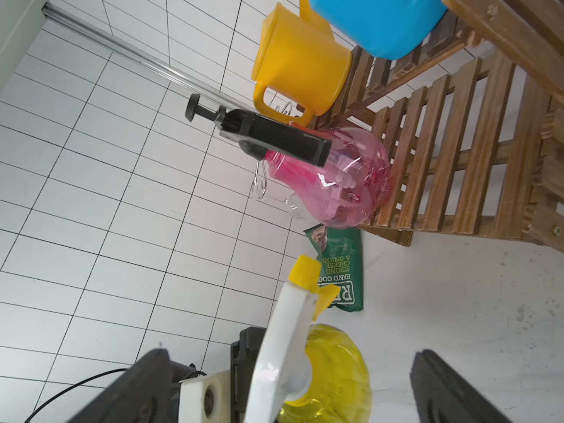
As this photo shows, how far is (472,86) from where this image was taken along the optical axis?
310mm

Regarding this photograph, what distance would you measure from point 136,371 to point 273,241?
0.802m

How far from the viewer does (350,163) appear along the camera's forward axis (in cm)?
35.4

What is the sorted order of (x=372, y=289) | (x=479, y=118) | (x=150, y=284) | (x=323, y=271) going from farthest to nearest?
1. (x=150, y=284)
2. (x=323, y=271)
3. (x=372, y=289)
4. (x=479, y=118)

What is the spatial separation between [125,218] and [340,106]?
2.140 feet

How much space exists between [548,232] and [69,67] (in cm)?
104.6

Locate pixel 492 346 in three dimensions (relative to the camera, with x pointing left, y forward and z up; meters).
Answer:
(-0.280, 0.331, -0.167)

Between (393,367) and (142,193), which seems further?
(142,193)

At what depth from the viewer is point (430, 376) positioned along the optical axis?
86mm

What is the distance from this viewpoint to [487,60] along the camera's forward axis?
30.4 centimetres

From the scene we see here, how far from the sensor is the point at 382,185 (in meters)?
0.369

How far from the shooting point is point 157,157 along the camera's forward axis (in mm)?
790

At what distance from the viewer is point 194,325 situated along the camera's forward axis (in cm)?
74.6

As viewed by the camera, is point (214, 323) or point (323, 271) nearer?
point (323, 271)

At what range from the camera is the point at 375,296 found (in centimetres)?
56.1

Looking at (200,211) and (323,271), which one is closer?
(323,271)

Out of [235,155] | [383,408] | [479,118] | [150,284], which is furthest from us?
[235,155]

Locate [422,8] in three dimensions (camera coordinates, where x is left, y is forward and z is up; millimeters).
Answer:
(-110, 199, 147)

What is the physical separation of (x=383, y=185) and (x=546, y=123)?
0.594 ft

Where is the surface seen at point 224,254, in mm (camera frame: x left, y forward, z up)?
(179, 813, -126)

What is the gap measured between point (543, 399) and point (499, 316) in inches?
3.44

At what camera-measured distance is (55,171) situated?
27.16 inches

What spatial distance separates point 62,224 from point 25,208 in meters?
0.083
